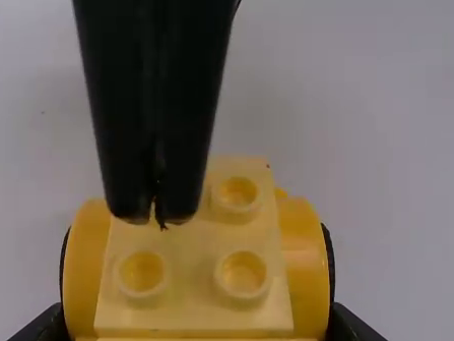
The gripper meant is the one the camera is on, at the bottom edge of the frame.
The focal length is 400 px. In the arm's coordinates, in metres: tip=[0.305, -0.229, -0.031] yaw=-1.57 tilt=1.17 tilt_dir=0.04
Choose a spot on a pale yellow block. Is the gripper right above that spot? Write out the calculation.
Pale yellow block: at (167, 286)
Going straight down, the gripper lands at: (192, 327)
Offset right in the picture ≈ -0.002 m
Offset up in the picture ≈ -0.006 m (measured in the arm's xy plane; from this camera angle, the point appears above the landing spot)
Picture right, in the arm's axes = (cos(yaw), sin(yaw)) = (cos(-1.57), sin(-1.57)) = (0.001, -1.000)
Picture up, in the arm's axes = (-sin(yaw), cos(yaw)) = (1.000, 0.001)
Move = offset right × picture right + offset up × picture up = -0.002 × (0.001, -1.000) + (-0.006) × (1.000, 0.001) = (-0.006, 0.002) m
Goal = tip + move = (0.305, -0.229) + (-0.006, 0.002) = (0.299, -0.227) m
Distance to move = √((-0.006)² + 0.002²) = 0.006 m
Lined up (within 0.02 m)? 0.006 < 0.02, so yes
